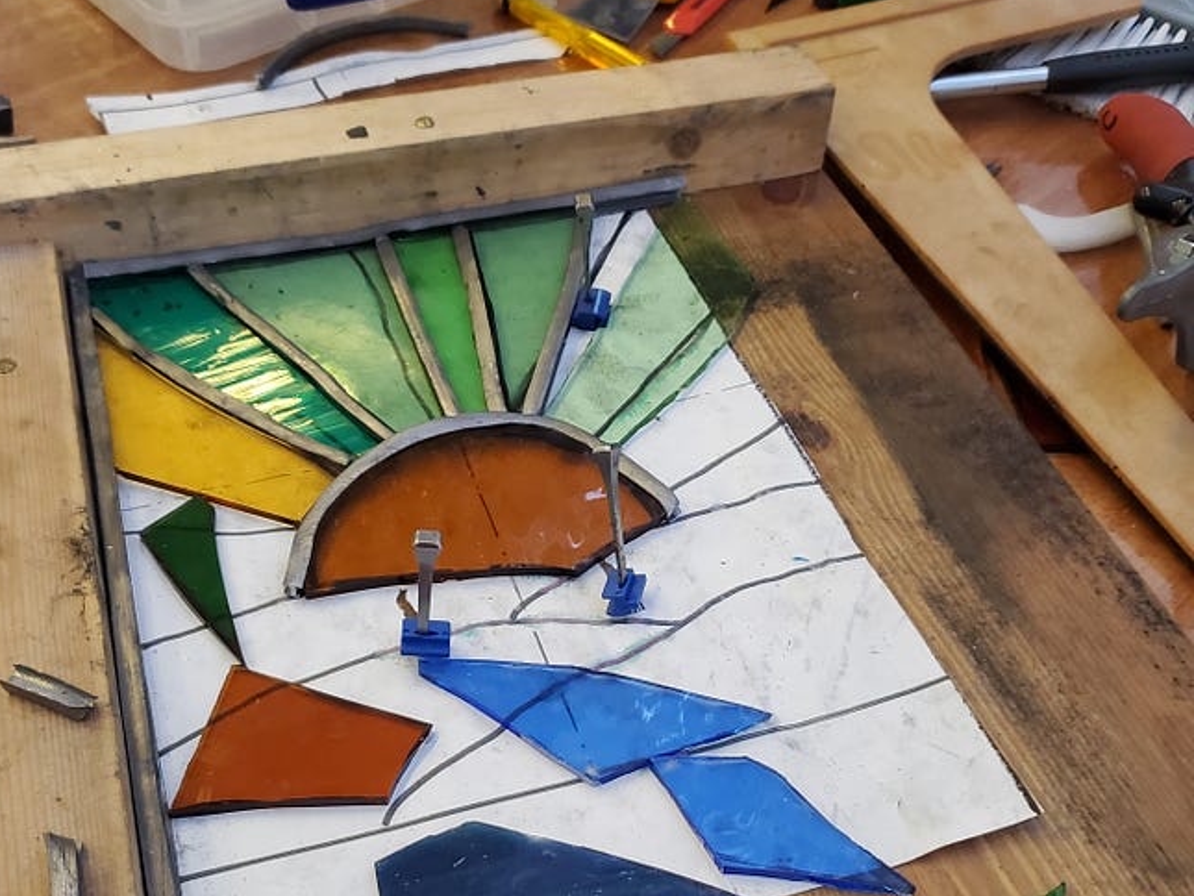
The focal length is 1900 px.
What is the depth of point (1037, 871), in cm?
53.9
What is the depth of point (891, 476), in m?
0.63
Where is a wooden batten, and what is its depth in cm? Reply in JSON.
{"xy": [391, 161], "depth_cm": 67.2}
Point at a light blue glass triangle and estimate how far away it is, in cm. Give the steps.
Location: (591, 713)
Opposite edges: (421, 672), (761, 721)
Size in the image = sqrt((761 - 421)^2 + (721 - 672)^2) = 344 px
Physical size ≈ 10.2 cm
Distance = focal length * physical size / size in the image = 1900 * 10.2 / 344 = 56.3 cm
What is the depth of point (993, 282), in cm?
69.8
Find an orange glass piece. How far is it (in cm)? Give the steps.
Location: (469, 504)
Opposite edges: (298, 530), (658, 482)
Size in the image = sqrt((658 - 298)^2 + (530 - 482)^2) = 363 px
Physical size ≈ 11.7 cm
Distance = focal length * physical size / size in the image = 1900 * 11.7 / 363 = 61.2 cm
